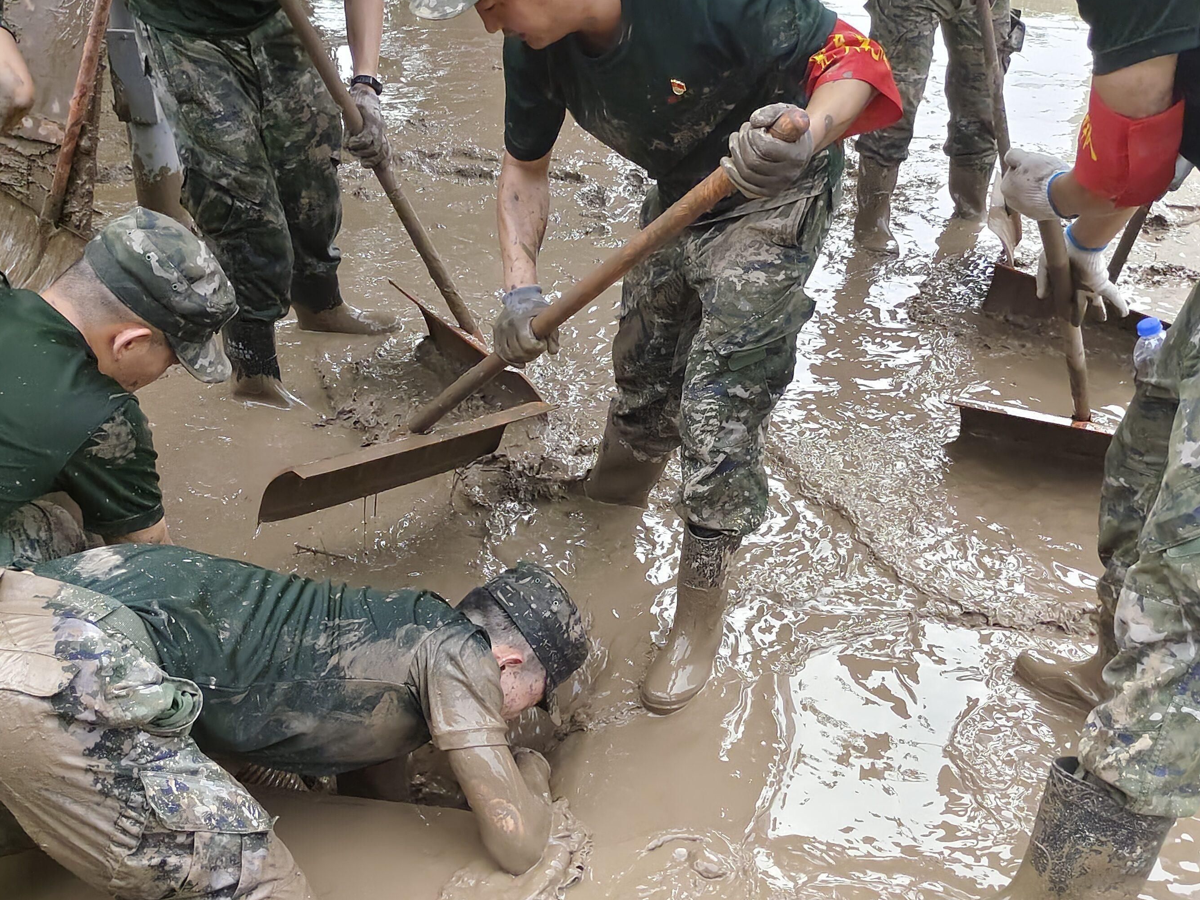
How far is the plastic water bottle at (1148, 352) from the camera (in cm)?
275.4
